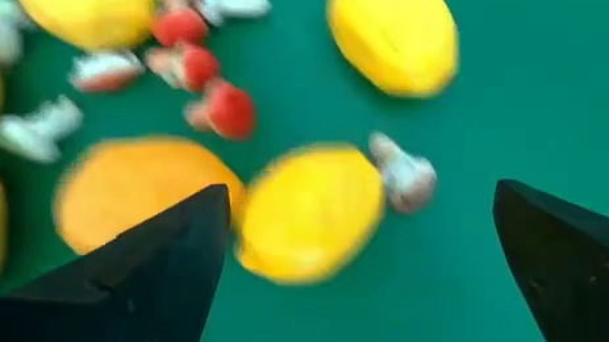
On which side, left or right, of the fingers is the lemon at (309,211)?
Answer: Left.
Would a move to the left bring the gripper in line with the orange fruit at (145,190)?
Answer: Yes.
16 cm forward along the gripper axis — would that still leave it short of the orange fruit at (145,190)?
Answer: No.
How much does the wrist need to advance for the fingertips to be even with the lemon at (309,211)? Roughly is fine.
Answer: 3 in.
